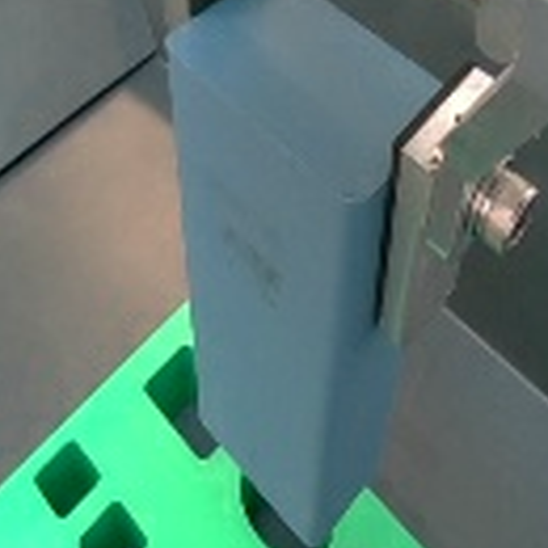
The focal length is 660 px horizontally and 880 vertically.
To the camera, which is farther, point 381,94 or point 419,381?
point 419,381

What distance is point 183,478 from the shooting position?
1.136ft

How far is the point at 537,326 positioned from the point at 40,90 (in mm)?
401

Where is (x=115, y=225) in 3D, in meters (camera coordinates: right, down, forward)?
(-0.119, -0.027, 0.499)

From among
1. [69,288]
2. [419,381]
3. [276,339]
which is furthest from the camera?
[69,288]

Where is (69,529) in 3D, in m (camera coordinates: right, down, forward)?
(-0.105, 0.098, 0.330)

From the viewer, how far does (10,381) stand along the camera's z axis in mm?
430

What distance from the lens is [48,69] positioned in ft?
1.786

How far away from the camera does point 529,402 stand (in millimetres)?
434

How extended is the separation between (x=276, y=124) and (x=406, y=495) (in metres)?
0.313

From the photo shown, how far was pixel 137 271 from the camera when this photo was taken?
47.8 centimetres

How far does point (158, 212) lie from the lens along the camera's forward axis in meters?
0.507

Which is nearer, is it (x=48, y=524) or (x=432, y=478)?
(x=48, y=524)

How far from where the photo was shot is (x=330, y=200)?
117 millimetres

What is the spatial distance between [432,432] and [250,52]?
0.327 m

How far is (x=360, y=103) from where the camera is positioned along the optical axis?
0.126 metres

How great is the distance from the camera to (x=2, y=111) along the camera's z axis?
52.2 cm

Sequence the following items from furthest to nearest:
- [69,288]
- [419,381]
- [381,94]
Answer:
[69,288] > [419,381] > [381,94]

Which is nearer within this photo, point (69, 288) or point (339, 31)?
point (339, 31)

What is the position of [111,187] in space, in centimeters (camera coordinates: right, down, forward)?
(-12.6, -5.0, 51.8)

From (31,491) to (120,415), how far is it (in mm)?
55

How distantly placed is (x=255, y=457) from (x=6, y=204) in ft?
1.263

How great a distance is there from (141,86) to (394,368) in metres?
0.457
